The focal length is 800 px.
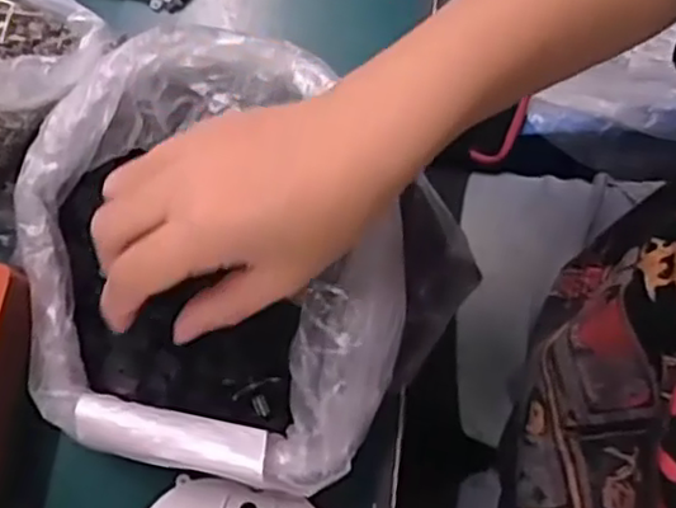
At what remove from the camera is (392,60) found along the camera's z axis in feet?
1.047

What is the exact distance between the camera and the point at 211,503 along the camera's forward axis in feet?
1.156

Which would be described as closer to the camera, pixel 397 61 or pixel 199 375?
pixel 397 61

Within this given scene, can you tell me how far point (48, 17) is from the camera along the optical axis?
36.2cm

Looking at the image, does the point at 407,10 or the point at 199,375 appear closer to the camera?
the point at 199,375

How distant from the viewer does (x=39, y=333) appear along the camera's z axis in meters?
0.327

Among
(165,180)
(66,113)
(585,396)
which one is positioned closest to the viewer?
(165,180)

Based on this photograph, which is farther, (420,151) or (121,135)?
(121,135)

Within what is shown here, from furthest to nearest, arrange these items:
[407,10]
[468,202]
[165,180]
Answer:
[468,202] → [407,10] → [165,180]

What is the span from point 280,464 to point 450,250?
0.428 feet

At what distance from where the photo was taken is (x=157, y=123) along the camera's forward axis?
37.0cm

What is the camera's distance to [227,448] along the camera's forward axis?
31.6 cm

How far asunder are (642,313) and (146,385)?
213 millimetres

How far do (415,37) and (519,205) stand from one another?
0.249 meters

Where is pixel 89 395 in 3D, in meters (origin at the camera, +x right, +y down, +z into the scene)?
(-0.102, 0.058, 0.328)

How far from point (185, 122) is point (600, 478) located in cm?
25.6

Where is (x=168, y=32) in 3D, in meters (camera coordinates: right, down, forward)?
(-0.077, -0.100, 0.355)

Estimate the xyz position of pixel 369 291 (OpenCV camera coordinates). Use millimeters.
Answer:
(13, 15, 332)

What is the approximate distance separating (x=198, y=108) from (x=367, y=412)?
0.525 feet

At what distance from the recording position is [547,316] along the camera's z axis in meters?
0.457

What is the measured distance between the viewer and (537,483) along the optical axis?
42.8 centimetres

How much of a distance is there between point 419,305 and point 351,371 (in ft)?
0.181

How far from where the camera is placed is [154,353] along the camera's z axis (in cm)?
35.4
